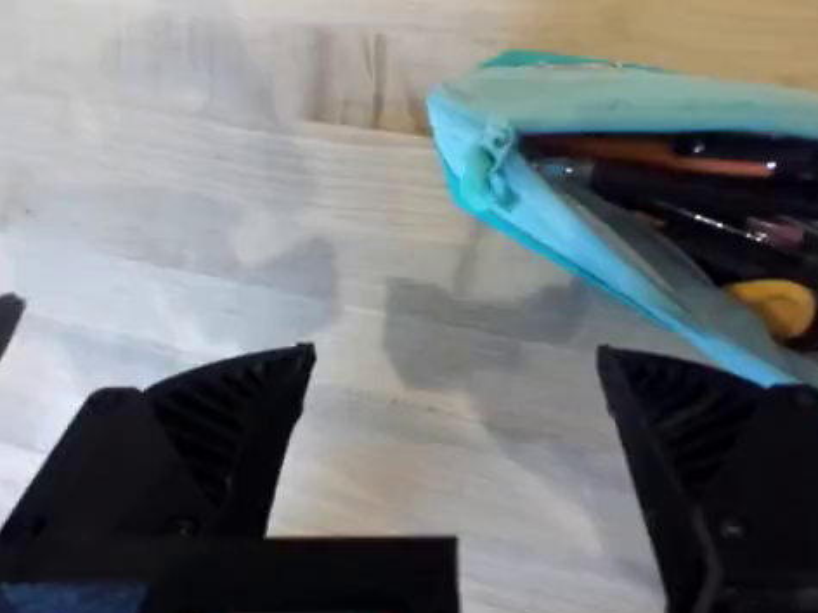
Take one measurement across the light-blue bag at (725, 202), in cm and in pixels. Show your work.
Actual size ≈ 8.7 cm
Opposite edges: (678, 335), (768, 84)
Size in pixels = √((768 - 678)² + (335 - 84)²) = 267 px
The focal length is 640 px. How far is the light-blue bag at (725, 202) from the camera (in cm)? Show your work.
Distance from the camera = focal length × actual size / size in pixels = 640 × 8.7 / 267 = 20.9 cm
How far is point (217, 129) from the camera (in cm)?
34.3
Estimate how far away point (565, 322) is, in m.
0.311
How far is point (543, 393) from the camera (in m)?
0.319
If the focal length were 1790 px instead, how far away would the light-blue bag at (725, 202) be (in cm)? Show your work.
Distance from the camera = focal length × actual size / size in pixels = 1790 × 8.7 / 267 = 58.3 cm
